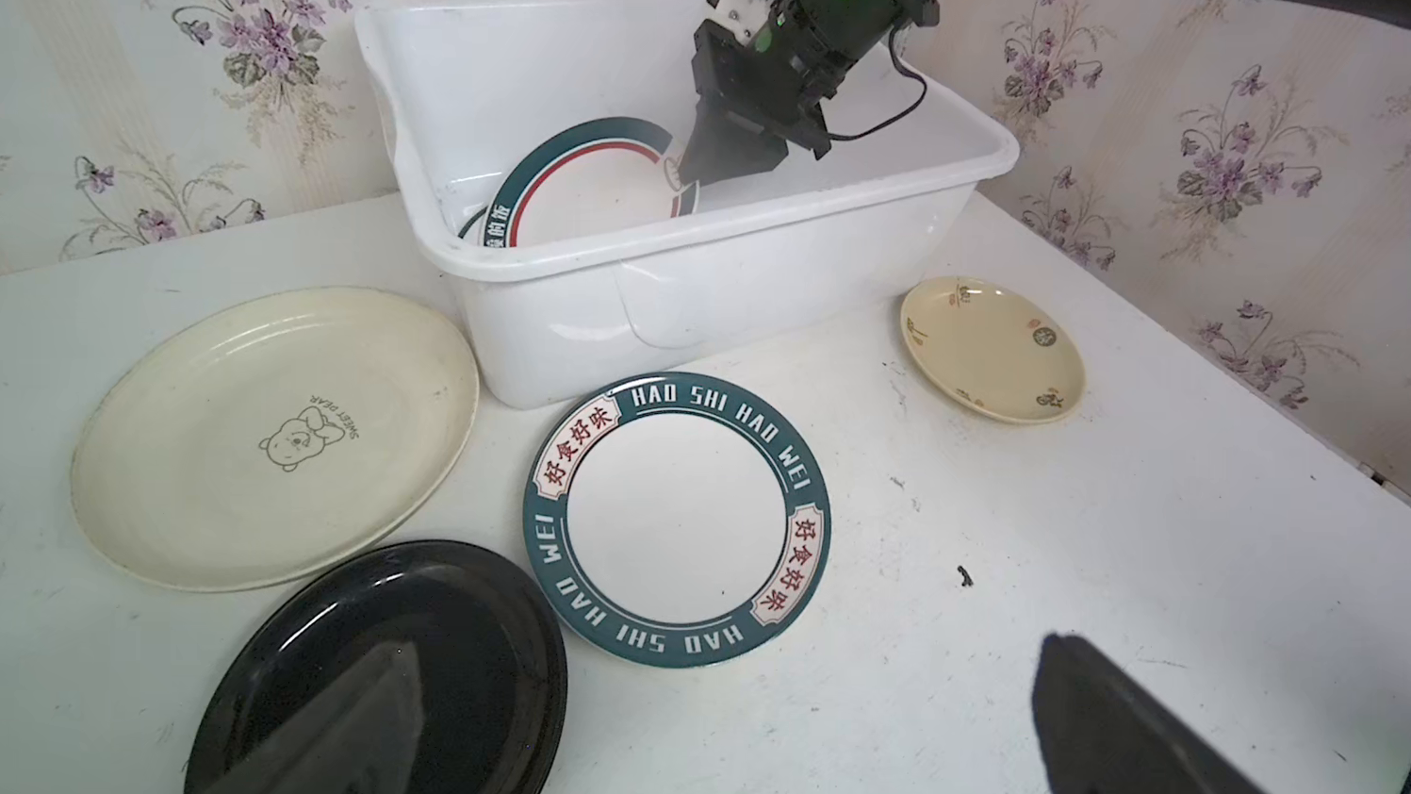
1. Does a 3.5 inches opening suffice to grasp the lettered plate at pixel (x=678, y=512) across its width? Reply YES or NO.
NO
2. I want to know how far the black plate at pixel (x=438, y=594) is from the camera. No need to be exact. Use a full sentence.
The range from the camera to the black plate at pixel (x=438, y=594) is 13 inches.
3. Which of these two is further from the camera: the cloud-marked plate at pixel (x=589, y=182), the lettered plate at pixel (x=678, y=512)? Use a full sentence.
Comparing the cloud-marked plate at pixel (x=589, y=182) with the lettered plate at pixel (x=678, y=512), the object at greater depth is the cloud-marked plate.
